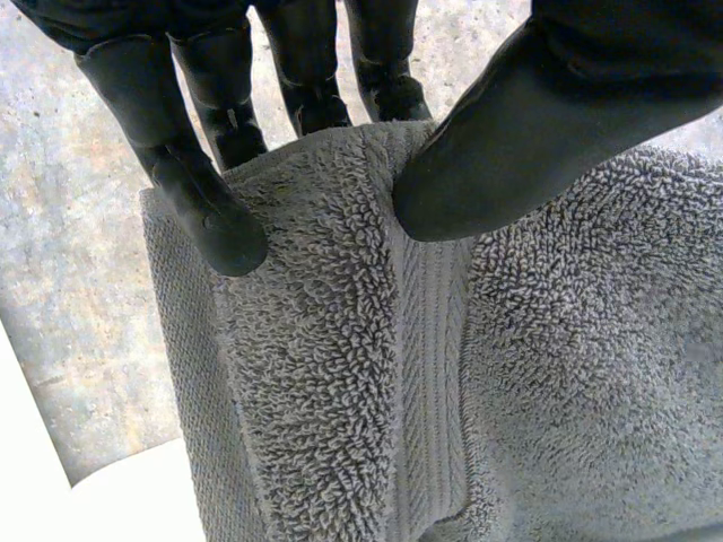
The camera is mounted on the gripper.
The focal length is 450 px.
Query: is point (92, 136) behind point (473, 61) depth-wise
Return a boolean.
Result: False
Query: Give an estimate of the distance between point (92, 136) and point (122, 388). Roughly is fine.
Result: Best guess: 34 centimeters.
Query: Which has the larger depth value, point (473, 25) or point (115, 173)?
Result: I think point (473, 25).
